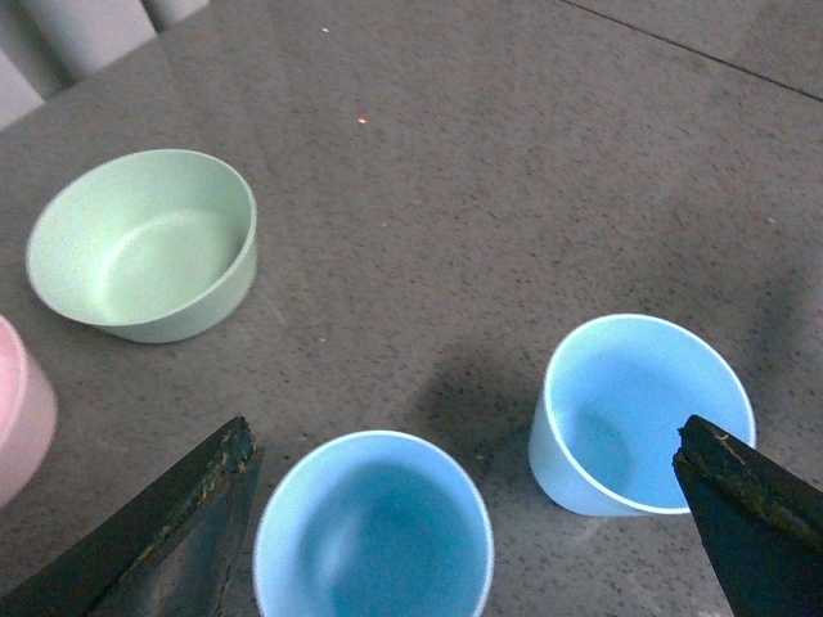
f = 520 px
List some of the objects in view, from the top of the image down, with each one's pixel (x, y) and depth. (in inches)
light green bowl: [148, 246], 12.3 in
pink cup: [27, 397], 8.9 in
light blue cup: [614, 401], 9.6 in

